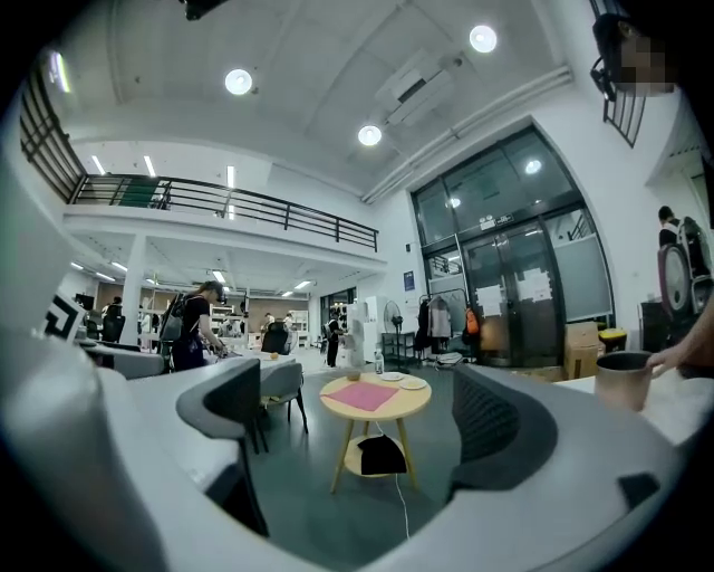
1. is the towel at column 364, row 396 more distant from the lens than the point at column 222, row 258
No
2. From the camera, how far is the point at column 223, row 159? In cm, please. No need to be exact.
333
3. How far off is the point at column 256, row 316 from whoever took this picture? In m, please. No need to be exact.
6.02
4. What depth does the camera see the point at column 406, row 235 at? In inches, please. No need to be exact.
165
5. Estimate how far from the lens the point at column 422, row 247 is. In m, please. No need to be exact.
4.10
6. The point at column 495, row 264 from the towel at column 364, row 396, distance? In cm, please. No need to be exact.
345
